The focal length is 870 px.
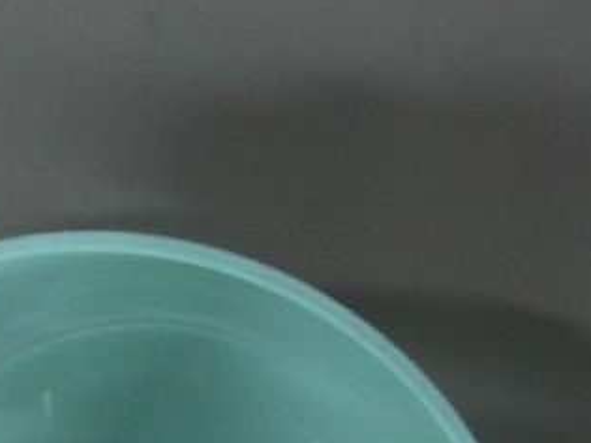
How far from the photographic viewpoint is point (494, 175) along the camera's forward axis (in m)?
0.20

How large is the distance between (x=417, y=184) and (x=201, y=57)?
5.8 centimetres

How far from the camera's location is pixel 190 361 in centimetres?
19.5

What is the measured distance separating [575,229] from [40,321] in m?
0.12

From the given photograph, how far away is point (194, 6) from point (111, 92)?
2.8cm

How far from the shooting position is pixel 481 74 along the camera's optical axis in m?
0.20

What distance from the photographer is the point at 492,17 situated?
20.4 centimetres

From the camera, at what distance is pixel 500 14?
0.20 metres

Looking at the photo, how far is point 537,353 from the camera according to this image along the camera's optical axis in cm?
20.5

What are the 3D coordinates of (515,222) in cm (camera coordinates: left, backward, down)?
(-5.1, -20.4, 0.0)

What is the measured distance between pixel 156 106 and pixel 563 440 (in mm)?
126

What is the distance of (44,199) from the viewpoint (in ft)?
0.69

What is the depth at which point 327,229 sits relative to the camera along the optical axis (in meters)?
0.21

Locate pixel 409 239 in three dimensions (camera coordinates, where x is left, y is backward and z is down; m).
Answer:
(-0.027, -0.205, 0.004)

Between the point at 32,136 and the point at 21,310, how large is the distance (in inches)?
2.00

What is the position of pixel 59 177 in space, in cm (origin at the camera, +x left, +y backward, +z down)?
(5.6, -20.9, -1.0)

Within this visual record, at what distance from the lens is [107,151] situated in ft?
0.68
